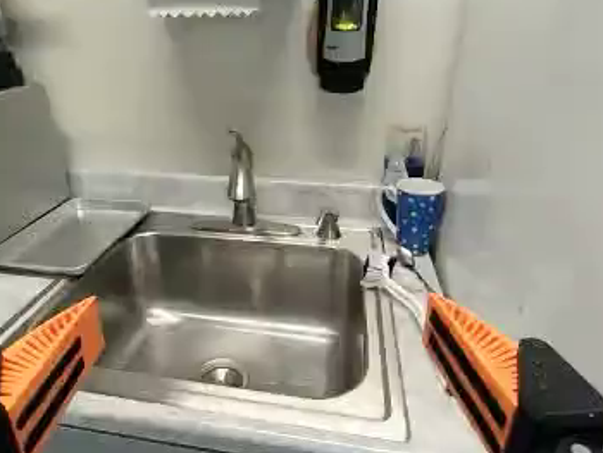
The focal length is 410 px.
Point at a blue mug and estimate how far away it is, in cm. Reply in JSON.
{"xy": [421, 197], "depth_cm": 77.3}
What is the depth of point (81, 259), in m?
0.86
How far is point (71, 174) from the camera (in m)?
1.09
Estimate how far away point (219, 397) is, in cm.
53.5
